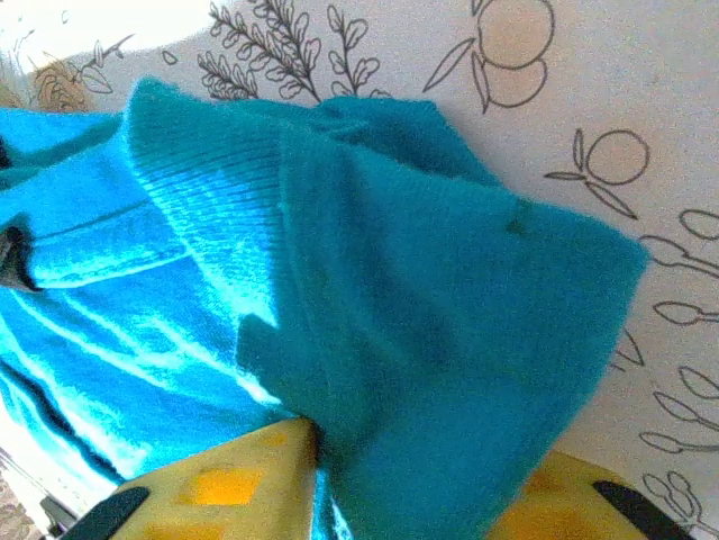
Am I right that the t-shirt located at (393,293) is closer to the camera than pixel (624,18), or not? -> no
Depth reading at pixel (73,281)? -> 103 mm
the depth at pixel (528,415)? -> 64 mm
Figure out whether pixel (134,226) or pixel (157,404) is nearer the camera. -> pixel (134,226)
